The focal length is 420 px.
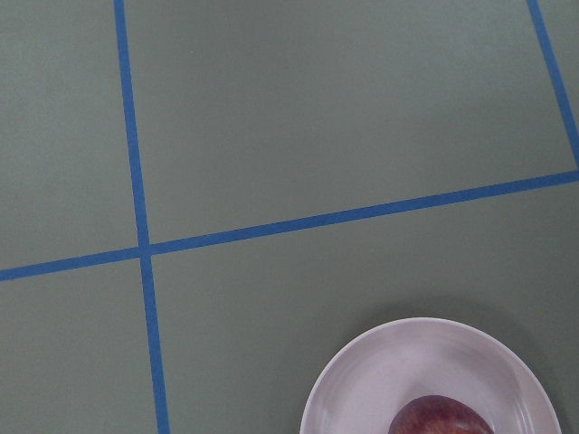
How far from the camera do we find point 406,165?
38.5cm

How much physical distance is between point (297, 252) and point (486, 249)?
166 mm

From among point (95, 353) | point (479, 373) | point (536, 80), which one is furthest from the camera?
point (536, 80)

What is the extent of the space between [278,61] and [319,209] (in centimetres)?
15.2

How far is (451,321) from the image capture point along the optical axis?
337mm

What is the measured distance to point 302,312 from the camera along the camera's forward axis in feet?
1.205

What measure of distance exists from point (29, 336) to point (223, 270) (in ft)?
0.600

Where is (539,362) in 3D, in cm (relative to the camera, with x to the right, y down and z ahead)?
(21.0, 12.0, 35.1)

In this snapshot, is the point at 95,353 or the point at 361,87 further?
the point at 361,87

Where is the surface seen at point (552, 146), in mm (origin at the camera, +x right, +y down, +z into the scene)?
(240, -66, 382)

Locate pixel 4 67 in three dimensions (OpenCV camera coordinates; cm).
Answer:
(-28.6, -15.3, 42.0)

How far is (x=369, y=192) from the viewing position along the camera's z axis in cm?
38.2

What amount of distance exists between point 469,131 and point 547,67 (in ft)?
0.329

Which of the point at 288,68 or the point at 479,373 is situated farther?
the point at 288,68

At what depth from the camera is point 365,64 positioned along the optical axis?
40.3 centimetres

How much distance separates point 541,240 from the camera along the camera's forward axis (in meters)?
0.368

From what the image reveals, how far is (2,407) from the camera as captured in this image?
0.364 meters

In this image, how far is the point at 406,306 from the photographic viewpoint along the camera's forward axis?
14.33 inches

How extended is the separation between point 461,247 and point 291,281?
153mm

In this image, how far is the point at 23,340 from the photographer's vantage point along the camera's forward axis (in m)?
0.373

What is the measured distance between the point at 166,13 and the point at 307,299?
0.316m

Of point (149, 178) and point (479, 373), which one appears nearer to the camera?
point (479, 373)

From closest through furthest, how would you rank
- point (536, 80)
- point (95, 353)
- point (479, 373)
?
point (479, 373), point (95, 353), point (536, 80)
